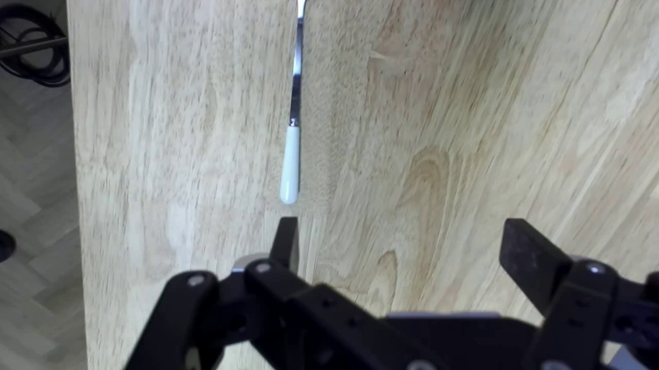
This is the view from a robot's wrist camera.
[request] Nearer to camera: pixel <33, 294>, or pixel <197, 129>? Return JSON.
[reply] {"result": "pixel <197, 129>"}
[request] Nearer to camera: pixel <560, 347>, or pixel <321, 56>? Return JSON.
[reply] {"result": "pixel <560, 347>"}
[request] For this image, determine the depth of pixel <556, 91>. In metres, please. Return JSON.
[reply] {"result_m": 0.269}
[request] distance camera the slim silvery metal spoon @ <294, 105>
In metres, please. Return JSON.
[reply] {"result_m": 0.260}
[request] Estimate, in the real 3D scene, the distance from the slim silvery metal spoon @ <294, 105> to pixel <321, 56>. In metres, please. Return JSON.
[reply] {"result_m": 0.037}
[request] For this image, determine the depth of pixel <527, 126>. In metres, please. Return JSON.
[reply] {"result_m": 0.280}
